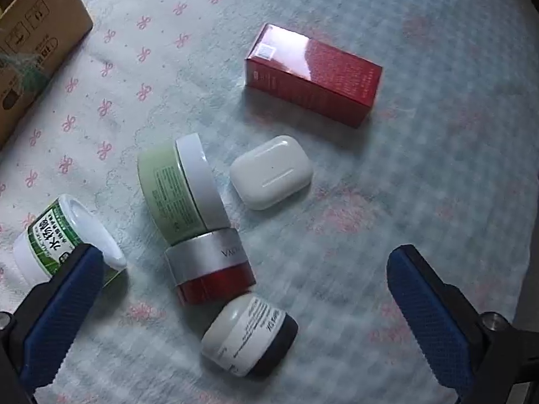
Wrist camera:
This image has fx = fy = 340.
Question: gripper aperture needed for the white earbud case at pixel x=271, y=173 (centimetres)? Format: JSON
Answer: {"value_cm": 5.8}

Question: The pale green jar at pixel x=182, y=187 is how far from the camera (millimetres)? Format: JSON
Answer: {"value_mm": 195}

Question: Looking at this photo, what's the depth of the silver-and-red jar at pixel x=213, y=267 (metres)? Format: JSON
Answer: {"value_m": 0.196}

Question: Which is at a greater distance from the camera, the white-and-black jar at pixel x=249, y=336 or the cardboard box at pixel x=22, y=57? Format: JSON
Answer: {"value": "cardboard box"}

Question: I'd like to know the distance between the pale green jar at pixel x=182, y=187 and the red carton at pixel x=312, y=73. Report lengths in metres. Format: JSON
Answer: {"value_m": 0.129}

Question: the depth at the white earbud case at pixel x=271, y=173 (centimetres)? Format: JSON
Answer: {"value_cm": 24.4}

